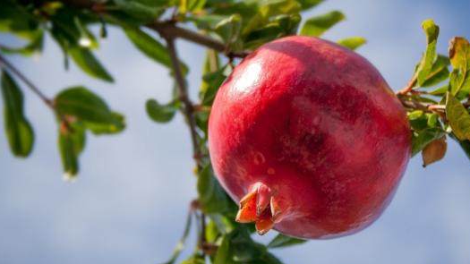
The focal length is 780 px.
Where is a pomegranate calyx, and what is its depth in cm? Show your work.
Location: (260, 208)
Opposite edges: (253, 183), (266, 232)
Span in the image = √((266 − 253)² + (232 − 183)²) = 51 px
Actual span ≈ 2.1 cm
Distance = focal length × actual span / span in the image = 780 × 2.1 / 51 = 32.1 cm
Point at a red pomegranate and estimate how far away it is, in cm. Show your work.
Location: (307, 139)
Opposite edges: (246, 58), (371, 221)
Span in the image = √((371 − 246)² + (221 − 58)²) = 205 px
Actual span ≈ 8.6 cm
Distance = focal length × actual span / span in the image = 780 × 8.6 / 205 = 32.7 cm
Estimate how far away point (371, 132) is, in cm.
32.4
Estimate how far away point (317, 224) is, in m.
0.338
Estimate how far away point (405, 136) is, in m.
0.343
